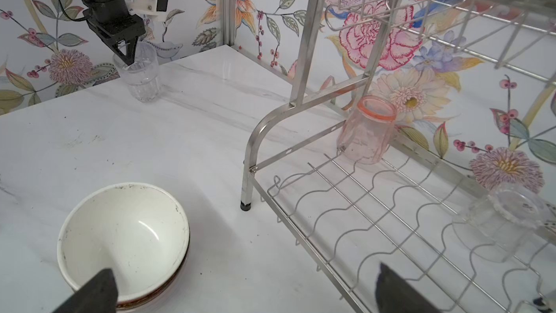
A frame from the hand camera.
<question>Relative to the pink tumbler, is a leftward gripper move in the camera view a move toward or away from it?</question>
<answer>away from</answer>
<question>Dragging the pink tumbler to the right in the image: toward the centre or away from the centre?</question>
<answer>away from the centre</answer>
